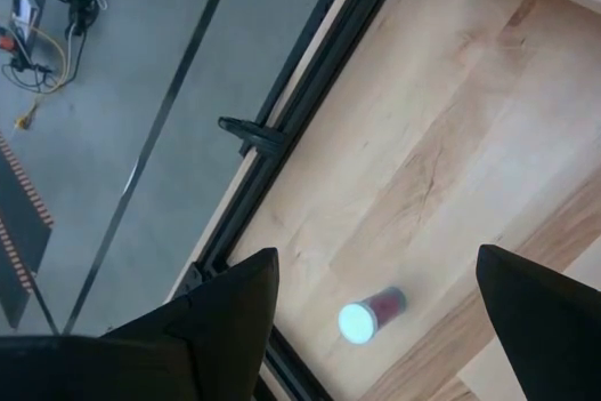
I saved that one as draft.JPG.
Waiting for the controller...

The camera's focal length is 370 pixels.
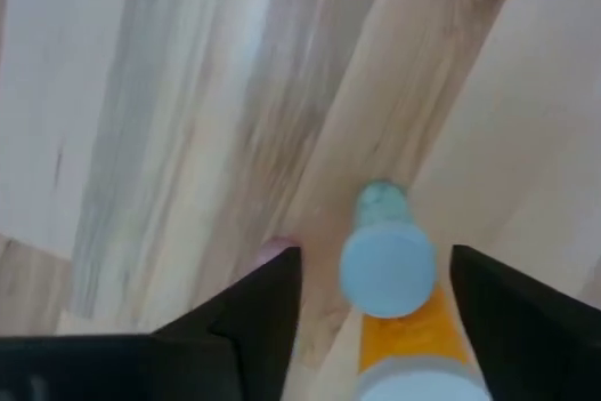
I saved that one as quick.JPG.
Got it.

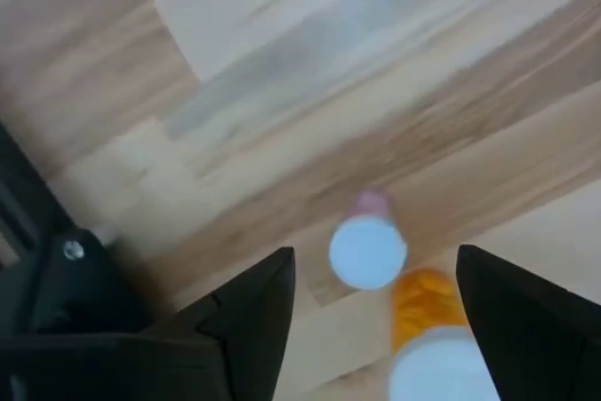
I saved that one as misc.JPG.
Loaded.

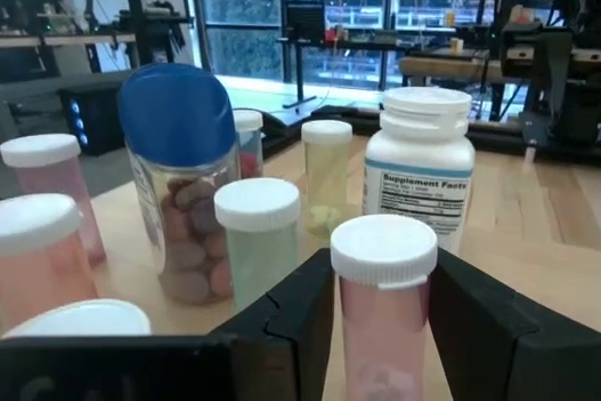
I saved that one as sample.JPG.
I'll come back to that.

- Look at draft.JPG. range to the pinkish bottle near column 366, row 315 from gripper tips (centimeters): 13.9
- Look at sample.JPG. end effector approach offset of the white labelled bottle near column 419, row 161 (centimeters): 5.8
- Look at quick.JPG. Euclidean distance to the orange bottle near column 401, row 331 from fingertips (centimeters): 2.6
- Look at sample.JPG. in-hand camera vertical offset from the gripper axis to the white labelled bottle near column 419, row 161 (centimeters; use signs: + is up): +1.6
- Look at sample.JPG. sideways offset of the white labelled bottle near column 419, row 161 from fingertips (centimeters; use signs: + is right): +2.3
